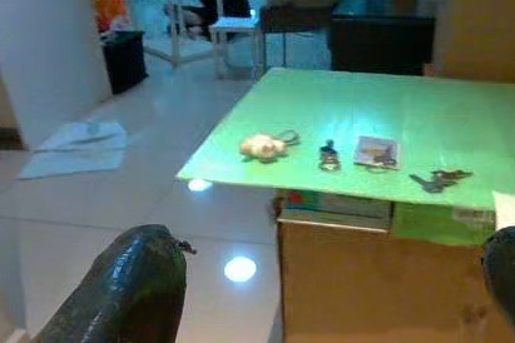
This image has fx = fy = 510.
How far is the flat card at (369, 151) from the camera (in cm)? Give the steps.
Physical size ~ 5.1 cm
Opposite edges: (354, 150), (398, 155)
Size in the image = sqrt((398 - 354)**2 + (155 - 150)**2) = 44 px
Distance = focal length * physical size / size in the image = 510 * 5.1 / 44 = 59.1 cm
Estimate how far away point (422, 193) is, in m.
0.509
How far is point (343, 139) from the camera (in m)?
0.624
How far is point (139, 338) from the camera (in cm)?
7.4
